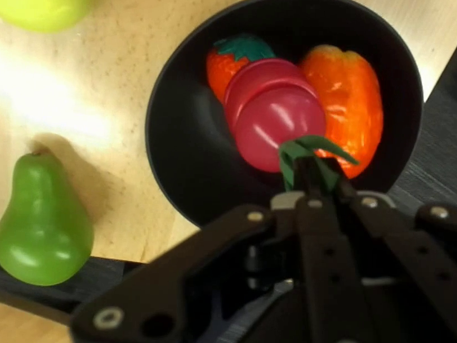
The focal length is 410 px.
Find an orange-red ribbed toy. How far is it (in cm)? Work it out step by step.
Pixel: (346, 98)
Edge pixels: (328, 44), (371, 160)
Size in the image = √((371 − 328)² + (160 − 44)²) = 124 px
Physical size ≈ 7.7 cm
Distance = focal length × physical size ÷ size in the image = 410 × 7.7 ÷ 124 = 25.5 cm
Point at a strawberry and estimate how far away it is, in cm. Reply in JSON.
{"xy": [219, 71], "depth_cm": 24.1}
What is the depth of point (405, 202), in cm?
153.8
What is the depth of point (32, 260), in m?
0.281
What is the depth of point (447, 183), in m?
1.515
